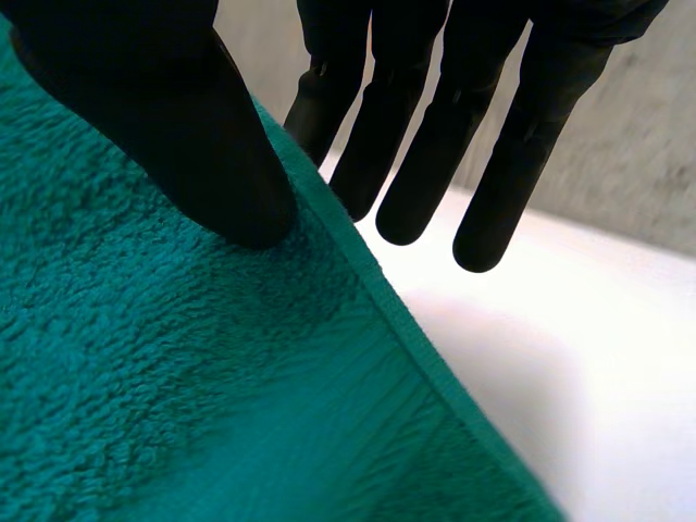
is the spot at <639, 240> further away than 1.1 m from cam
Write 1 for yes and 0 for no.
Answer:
0
